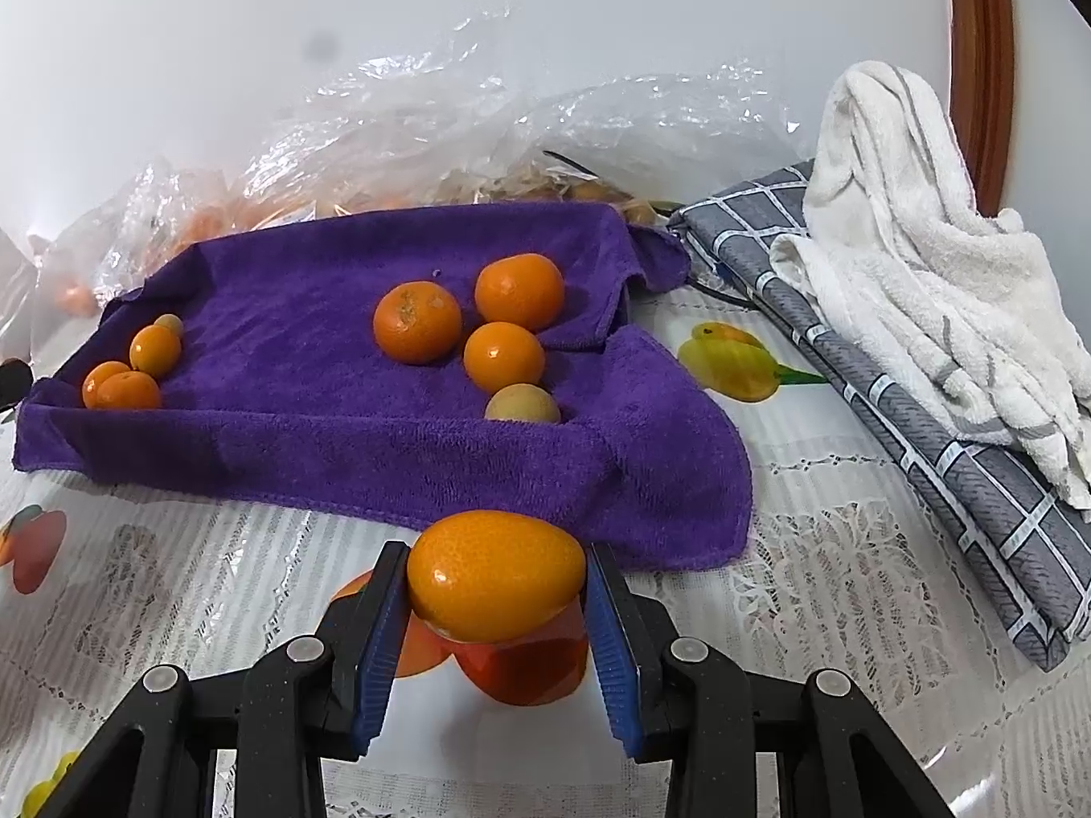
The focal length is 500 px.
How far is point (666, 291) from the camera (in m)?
0.267
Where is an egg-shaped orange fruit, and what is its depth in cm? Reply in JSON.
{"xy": [489, 577], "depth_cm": 10.2}
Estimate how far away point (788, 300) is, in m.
0.202
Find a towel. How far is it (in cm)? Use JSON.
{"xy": [658, 497], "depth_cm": 14.1}
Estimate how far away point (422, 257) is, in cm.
31.0
